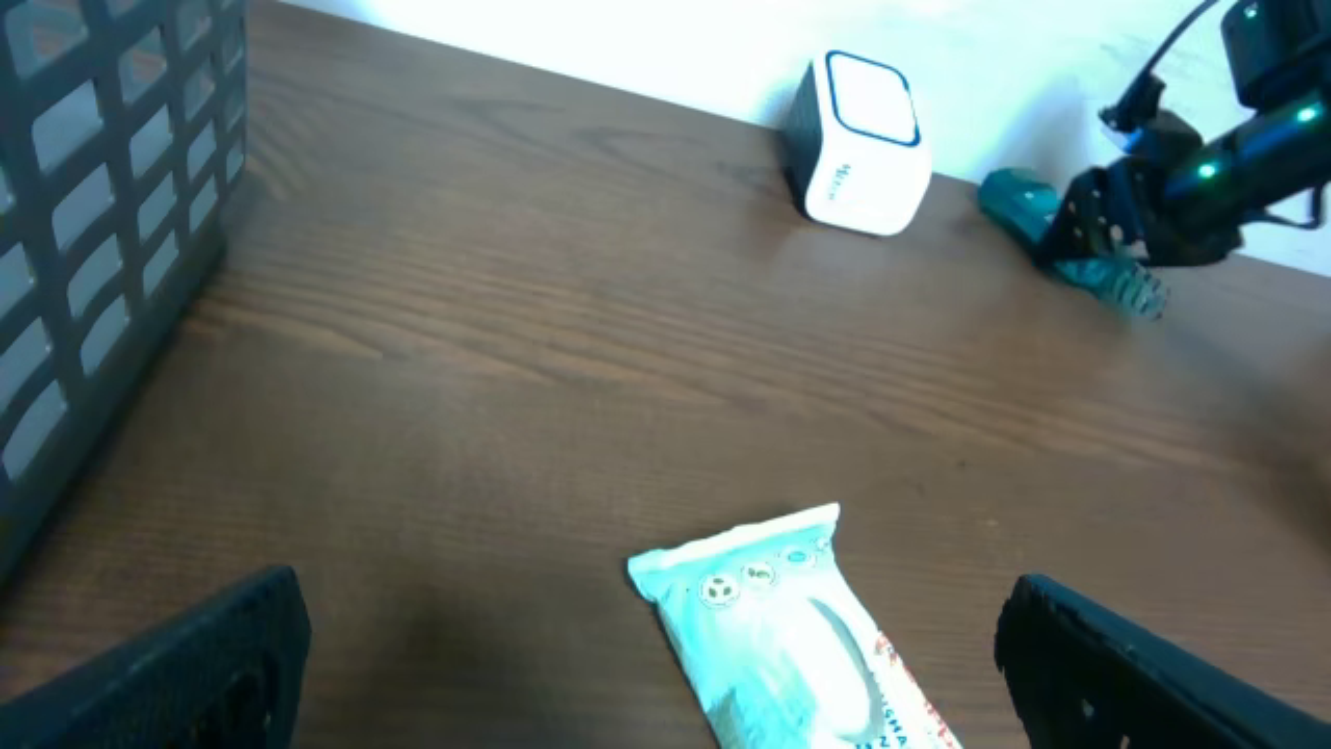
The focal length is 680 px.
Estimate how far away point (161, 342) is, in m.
0.26
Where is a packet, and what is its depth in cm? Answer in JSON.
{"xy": [801, 679], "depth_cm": 20.5}
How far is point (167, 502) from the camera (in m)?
0.22
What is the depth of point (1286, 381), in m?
0.55
